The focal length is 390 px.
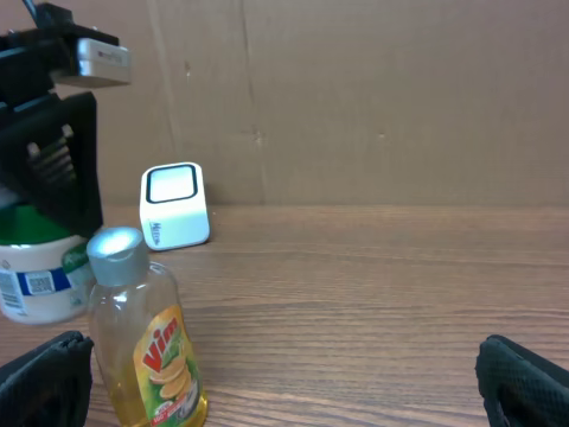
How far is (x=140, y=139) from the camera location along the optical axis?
66.6 centimetres

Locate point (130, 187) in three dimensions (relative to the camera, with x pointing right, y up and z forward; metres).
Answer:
(-0.282, 0.047, 0.714)

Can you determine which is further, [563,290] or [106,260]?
[563,290]

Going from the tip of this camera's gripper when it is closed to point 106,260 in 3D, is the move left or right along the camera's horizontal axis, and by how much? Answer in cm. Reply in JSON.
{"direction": "left", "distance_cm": 10.3}

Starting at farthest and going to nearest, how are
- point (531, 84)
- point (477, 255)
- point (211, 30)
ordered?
point (211, 30), point (531, 84), point (477, 255)

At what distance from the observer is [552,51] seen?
0.482m

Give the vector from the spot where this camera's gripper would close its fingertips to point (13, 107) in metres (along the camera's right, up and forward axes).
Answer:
(-0.126, 0.083, 0.082)

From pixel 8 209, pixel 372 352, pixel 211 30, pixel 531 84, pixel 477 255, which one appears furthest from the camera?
pixel 211 30

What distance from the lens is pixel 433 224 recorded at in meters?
0.544

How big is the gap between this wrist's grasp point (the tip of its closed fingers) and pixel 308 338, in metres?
0.281

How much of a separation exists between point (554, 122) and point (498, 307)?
0.306 meters

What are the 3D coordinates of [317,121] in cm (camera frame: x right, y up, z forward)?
(5.0, 14.1, 58.7)

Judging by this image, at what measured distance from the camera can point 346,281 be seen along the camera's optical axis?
440 millimetres

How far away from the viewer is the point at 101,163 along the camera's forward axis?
27.74 inches

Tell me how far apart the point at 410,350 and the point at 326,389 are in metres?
0.085

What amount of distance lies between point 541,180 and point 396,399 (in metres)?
0.434

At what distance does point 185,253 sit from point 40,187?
1.145ft

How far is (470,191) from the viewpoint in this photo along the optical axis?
58.2 cm

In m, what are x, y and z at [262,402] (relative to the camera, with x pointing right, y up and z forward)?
(-0.017, -0.149, 0.303)

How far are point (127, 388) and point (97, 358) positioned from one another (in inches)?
1.04

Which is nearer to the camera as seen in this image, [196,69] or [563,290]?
[563,290]

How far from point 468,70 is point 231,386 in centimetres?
48.7

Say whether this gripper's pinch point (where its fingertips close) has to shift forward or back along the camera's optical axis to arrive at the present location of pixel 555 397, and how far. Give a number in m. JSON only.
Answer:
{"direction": "back", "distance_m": 0.027}

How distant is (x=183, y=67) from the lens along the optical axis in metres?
0.595

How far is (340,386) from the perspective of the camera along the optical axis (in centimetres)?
31.1

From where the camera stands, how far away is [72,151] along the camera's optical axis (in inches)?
8.38

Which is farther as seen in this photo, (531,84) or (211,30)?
(211,30)
